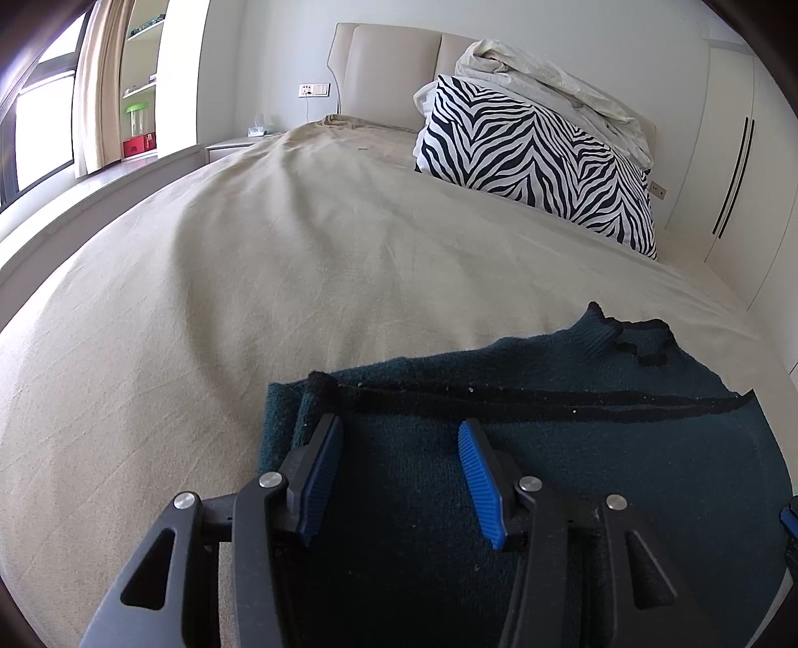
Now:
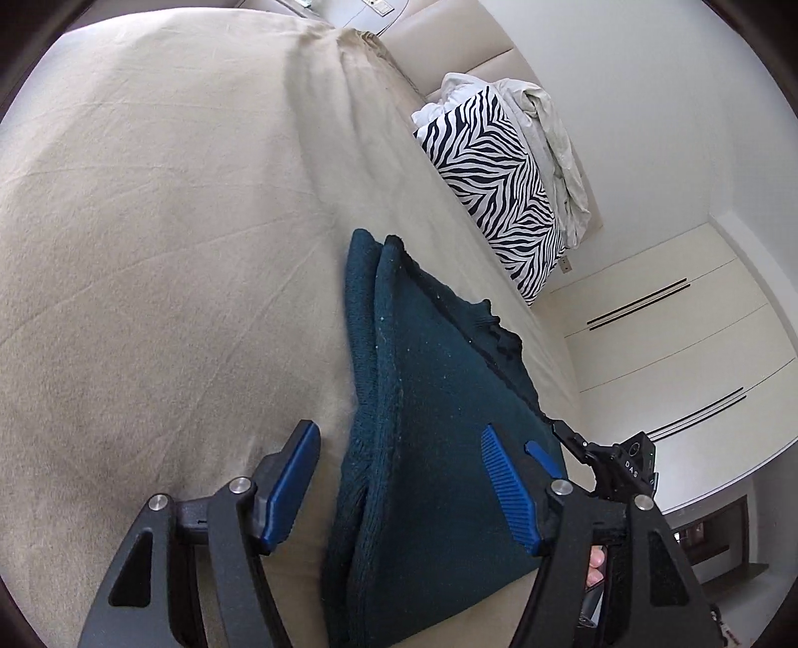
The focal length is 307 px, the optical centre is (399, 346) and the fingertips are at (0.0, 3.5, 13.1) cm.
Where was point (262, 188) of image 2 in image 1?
[133, 404]
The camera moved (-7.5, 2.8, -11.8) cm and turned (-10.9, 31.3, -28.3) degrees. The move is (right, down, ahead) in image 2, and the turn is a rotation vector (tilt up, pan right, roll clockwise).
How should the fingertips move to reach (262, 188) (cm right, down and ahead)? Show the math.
In image 1: (133, 404)
Lens distortion: too large to triangulate
Depth by eye ≈ 13.8 cm
Right of the camera ≈ -7.4 cm
Down from the camera ≈ -8.5 cm
From the fingertips = (right, down, depth) − fingertips = (-7.4, -8.5, 13.8) − (0.0, 3.5, 13.1) = (-7.4, -12.0, 0.7) cm
If I closed now, would that point be between the fingertips? no
